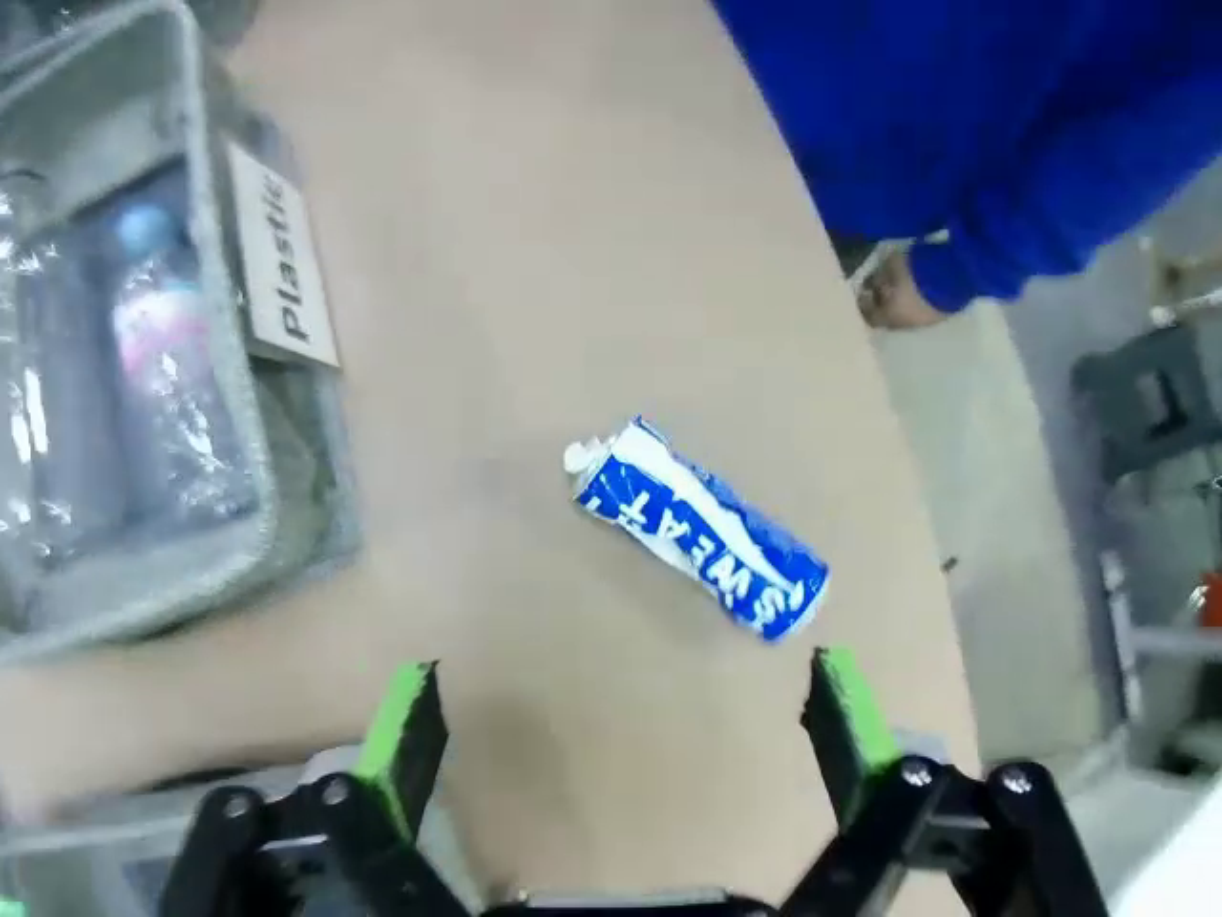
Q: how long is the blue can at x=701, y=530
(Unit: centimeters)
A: 14
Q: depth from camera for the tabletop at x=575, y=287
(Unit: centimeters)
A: 36
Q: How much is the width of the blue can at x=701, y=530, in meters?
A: 0.05
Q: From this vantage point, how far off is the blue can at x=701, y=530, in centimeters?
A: 31
